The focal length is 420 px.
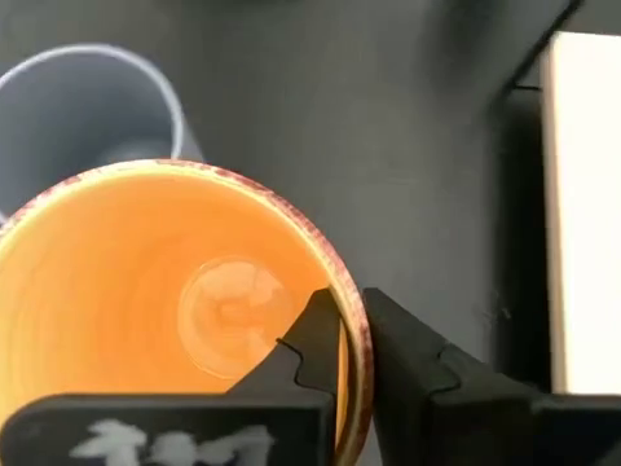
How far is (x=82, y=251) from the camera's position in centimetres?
10.6

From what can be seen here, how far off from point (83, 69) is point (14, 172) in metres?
0.056

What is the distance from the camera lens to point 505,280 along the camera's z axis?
0.856 feet

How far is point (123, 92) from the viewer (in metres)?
0.203

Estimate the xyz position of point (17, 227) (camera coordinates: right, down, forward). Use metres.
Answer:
(-0.063, -0.001, 0.088)

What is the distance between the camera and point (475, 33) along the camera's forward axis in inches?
12.06

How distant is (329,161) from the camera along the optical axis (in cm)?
27.7

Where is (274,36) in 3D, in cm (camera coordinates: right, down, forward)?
(-2.6, -14.2, 30.0)

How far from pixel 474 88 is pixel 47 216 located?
0.286 meters

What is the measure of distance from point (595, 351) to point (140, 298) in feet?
0.687

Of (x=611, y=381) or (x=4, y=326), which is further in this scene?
(x=611, y=381)

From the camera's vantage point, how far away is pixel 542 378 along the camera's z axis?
0.247 meters

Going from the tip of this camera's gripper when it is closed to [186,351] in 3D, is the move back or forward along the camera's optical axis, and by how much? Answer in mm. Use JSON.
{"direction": "forward", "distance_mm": 35}

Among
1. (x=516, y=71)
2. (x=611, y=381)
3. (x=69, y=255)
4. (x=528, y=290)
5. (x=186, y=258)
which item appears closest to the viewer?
(x=69, y=255)

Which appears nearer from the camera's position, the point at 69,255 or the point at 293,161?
the point at 69,255

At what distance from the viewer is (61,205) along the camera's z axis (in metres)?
0.092

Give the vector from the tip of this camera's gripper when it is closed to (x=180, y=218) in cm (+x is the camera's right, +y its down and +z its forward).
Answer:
(-4.5, -2.3, 0.5)

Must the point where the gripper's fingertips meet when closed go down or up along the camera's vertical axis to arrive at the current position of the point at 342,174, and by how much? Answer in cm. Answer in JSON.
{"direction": "up", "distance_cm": 5.8}

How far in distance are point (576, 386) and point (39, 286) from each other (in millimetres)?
223

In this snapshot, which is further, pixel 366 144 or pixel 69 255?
pixel 366 144

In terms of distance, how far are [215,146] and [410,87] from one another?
14.3 cm

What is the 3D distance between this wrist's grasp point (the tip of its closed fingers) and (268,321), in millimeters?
46

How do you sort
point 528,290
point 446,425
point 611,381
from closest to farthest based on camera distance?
point 446,425 → point 611,381 → point 528,290

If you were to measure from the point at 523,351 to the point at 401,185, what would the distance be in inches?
4.95

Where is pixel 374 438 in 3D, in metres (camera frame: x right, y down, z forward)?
(0.036, 0.116, 0.234)

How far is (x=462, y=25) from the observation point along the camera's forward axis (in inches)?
12.12

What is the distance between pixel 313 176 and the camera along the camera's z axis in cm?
27.4
